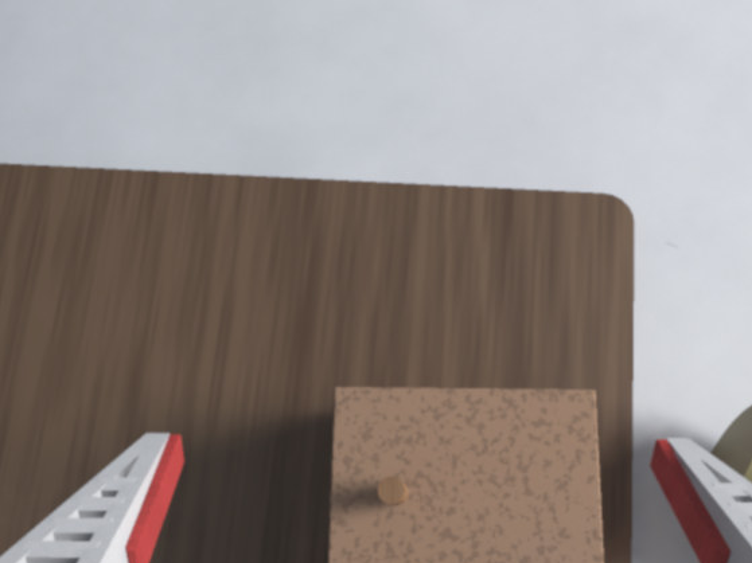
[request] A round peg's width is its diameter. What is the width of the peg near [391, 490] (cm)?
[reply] 0.7
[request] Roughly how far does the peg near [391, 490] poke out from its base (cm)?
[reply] 2.3
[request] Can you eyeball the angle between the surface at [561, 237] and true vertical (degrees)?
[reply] 90
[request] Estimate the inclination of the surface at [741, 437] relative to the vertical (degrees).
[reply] 0
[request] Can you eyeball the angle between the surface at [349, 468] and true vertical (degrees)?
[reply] 90
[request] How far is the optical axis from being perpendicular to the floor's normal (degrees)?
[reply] 72
